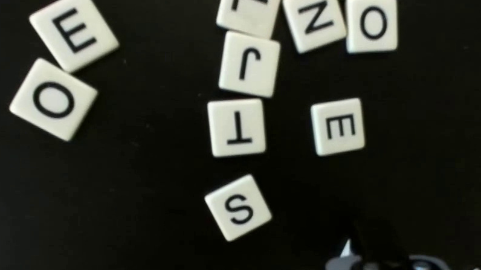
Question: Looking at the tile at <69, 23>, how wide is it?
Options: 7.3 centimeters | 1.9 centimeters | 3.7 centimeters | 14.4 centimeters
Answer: 1.9 centimeters

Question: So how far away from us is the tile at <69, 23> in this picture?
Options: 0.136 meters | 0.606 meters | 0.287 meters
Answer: 0.136 meters

